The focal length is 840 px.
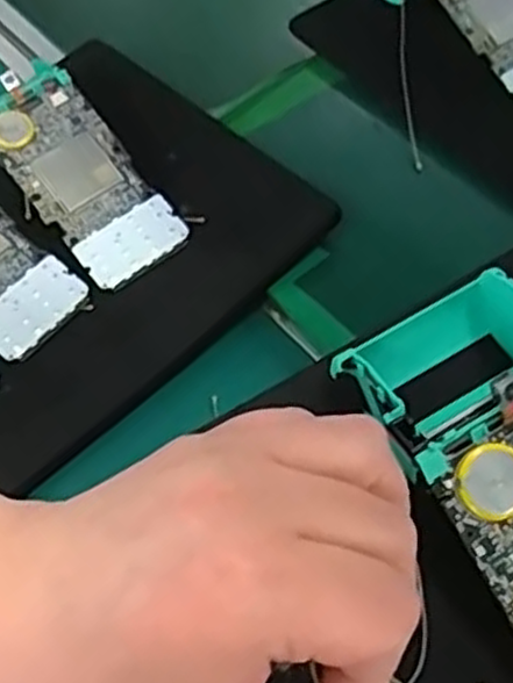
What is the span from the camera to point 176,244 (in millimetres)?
525

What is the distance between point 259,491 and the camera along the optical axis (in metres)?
0.190

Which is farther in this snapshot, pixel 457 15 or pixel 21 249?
pixel 457 15

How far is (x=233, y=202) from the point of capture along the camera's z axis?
536 millimetres

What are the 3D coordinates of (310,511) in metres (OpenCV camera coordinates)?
(0.012, 0.040, 0.193)

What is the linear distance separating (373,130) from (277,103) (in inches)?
2.75

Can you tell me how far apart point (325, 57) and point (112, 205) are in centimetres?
21.3

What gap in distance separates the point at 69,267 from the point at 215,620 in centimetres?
36.9

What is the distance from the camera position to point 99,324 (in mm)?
502

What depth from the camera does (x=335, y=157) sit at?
1.882ft

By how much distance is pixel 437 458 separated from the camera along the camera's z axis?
26.1 cm

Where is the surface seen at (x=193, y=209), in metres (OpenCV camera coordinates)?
(-0.039, -0.082, 0.534)

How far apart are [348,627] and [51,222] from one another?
1.277 ft

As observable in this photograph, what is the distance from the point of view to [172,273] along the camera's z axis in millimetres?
517

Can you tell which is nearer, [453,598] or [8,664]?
[8,664]

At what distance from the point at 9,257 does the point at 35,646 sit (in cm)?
35.1

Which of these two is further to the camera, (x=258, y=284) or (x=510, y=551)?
(x=258, y=284)

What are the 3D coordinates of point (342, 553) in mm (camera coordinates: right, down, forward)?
(20, 48, 187)

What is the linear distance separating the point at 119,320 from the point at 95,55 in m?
0.230

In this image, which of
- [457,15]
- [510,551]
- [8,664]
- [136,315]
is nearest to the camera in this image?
[8,664]

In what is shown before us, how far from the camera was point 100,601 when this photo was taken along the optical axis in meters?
0.183

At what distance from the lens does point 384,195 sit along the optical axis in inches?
21.82

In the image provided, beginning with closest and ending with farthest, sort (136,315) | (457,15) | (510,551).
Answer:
(510,551), (136,315), (457,15)
